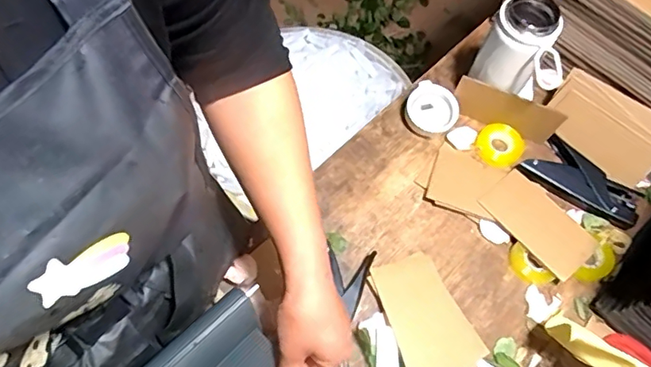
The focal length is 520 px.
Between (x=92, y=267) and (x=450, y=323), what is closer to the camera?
(x=92, y=267)

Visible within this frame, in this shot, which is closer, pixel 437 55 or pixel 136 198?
pixel 136 198

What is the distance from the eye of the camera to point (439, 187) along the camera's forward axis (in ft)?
2.190

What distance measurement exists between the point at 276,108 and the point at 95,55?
0.676ft

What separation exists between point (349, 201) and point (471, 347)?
0.727ft

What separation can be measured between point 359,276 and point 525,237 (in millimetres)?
209

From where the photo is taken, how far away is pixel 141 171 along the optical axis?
10.38 inches

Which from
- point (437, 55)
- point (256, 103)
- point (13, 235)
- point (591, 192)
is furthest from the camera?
point (437, 55)

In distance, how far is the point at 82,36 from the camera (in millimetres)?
234

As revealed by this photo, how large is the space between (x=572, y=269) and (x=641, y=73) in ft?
0.877

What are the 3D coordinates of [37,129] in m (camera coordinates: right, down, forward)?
(-0.125, -0.023, 0.225)

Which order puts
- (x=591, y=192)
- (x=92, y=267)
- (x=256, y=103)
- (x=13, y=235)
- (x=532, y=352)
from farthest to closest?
(x=591, y=192) → (x=532, y=352) → (x=256, y=103) → (x=92, y=267) → (x=13, y=235)

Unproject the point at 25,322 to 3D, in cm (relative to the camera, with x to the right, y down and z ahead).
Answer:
(-14.1, 6.5, 24.4)

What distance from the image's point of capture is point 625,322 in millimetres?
581

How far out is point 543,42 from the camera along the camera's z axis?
58.5 cm

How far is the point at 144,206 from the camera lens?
10.60 inches

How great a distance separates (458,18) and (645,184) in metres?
1.353

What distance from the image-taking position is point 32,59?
0.220 metres

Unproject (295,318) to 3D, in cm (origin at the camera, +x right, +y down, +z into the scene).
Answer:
(-2.6, 12.0, 46.1)

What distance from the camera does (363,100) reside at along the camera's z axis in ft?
4.031

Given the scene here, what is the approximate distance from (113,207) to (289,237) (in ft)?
0.670

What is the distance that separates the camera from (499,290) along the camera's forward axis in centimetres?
62.1
